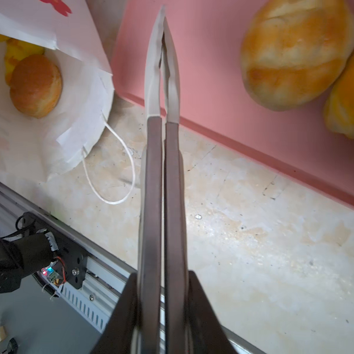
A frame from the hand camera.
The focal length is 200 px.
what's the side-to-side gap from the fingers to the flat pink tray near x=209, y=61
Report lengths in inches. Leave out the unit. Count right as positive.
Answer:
+2.2
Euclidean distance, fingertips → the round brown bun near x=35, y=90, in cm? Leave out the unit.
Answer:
32.3
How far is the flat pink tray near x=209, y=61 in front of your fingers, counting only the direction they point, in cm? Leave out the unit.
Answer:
17.7
